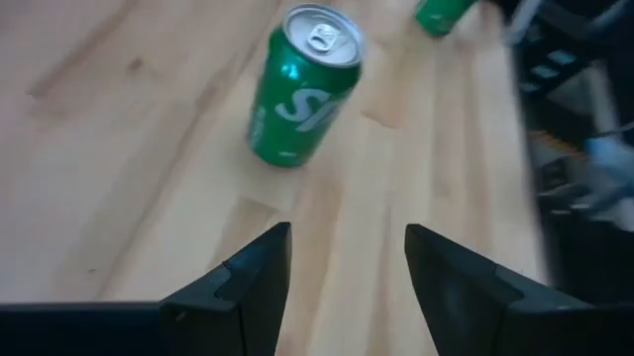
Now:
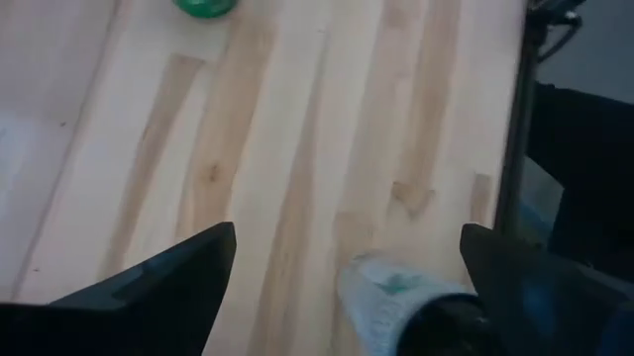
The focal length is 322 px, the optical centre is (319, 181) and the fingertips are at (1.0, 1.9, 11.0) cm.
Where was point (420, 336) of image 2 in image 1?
out of view
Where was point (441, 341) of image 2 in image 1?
out of view
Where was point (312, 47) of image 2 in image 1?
[377, 207]
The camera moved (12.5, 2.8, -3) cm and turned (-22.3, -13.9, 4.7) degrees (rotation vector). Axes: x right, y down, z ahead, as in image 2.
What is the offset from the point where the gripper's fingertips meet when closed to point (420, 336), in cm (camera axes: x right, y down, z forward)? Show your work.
Match in image 1: out of view, so can't triangulate
Depth ≈ 12.6 cm
Right of the camera = (x − centre x) × depth / focal length = (420 − 319) × 12.6 / 322 = 4.0 cm
Down from the camera = (y − centre y) × depth / focal length = (336 − 181) × 12.6 / 322 = 6.1 cm
From the fingertips = (right, down, depth) − fingertips = (4.0, 6.1, 12.6) − (1.0, 1.9, 11.0) = (3.0, 4.2, 1.6) cm
Between the fingers? no
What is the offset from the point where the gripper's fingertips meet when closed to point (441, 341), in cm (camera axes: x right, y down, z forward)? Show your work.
Match in image 1: out of view, so can't triangulate
Depth ≈ 12.4 cm
Right of the camera = (x − centre x) × depth / focal length = (441 − 319) × 12.4 / 322 = 4.7 cm
Down from the camera = (y − centre y) × depth / focal length = (341 − 181) × 12.4 / 322 = 6.2 cm
From the fingertips = (right, down, depth) − fingertips = (4.7, 6.2, 12.4) − (1.0, 1.9, 11.0) = (3.7, 4.3, 1.4) cm
Between the fingers? no
